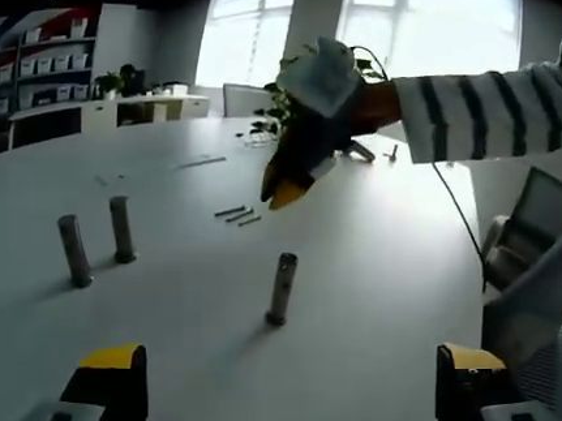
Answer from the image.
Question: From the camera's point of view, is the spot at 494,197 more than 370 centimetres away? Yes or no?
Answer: no

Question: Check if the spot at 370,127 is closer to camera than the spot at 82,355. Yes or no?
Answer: no

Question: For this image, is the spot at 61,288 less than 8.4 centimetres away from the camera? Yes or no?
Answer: no

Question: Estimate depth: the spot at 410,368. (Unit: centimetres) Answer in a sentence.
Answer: The camera sees the spot at 410,368 at a depth of 18.0 centimetres.

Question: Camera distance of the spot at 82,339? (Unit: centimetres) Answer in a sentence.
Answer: The spot at 82,339 has a depth from the camera of 15.3 centimetres.

